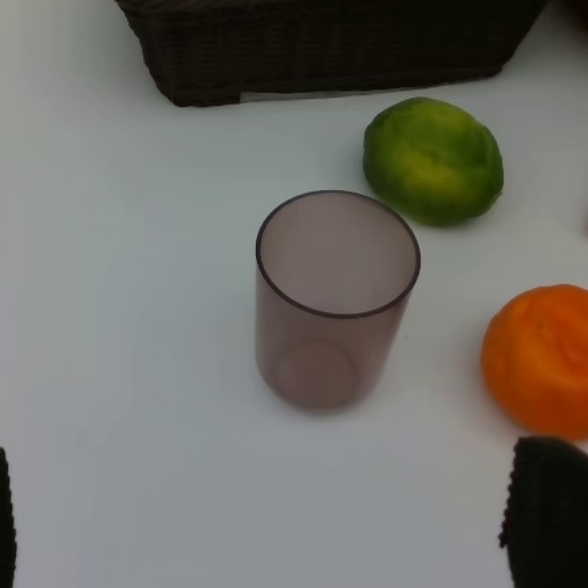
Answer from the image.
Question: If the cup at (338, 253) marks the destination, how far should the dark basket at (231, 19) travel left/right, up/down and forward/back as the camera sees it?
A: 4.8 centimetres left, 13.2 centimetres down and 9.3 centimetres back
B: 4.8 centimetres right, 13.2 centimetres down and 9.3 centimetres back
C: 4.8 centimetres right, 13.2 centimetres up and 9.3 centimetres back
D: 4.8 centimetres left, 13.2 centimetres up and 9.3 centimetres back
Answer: B

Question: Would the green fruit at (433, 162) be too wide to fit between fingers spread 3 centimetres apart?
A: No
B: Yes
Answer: B

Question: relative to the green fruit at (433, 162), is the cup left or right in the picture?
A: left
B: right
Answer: A

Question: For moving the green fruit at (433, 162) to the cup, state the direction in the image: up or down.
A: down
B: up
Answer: A

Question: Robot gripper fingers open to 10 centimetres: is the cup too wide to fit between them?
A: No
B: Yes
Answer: A

